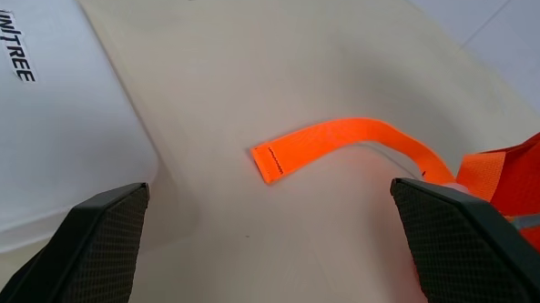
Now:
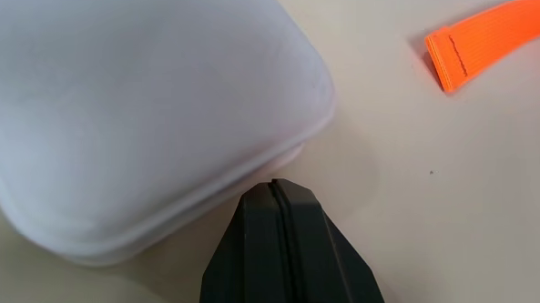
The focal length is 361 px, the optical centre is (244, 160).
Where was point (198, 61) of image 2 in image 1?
[89, 167]
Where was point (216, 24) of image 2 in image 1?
[104, 144]
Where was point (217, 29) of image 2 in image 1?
[104, 147]
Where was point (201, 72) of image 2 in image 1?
[90, 174]
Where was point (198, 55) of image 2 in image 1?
[89, 164]
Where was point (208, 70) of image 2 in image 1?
[95, 173]
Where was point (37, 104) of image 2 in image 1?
out of view
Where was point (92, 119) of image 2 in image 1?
[14, 204]
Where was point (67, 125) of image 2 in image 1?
out of view
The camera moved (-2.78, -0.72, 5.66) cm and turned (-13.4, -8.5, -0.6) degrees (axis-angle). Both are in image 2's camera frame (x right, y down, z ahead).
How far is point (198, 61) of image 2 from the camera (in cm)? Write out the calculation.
Match in image 1: (89, 167)
Lens distortion: small
Without the rotation = (89, 167) rotated by (13.4, 8.5, 0.6) degrees = (147, 82)
Shift in x = 147 - 198 = -51 px
Pixels from centre = 147 - 244 = -97 px
Depth = (focal length · move right - pixels from centre · move ahead) / shift = (361 · (-2.78) - (-97) · 5.66) / (-51) = (-1003.58 - (-549.02)) / (-51) = -454.56 / (-51) = 8.9 cm
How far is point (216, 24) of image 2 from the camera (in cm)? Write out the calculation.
Match in image 1: (104, 144)
Lens distortion: small
Without the rotation = (104, 144) rotated by (13.4, 8.5, 0.6) degrees = (159, 58)
Shift in x = 159 - 216 = -57 px
Pixels from centre = 159 - 244 = -85 px
Depth = (focal length · move right - pixels from centre · move ahead) / shift = (361 · (-2.78) - (-85) · 5.66) / (-57) = (-1003.58 - (-481.1)) / (-57) = -522.48 / (-57) = 9.2 cm
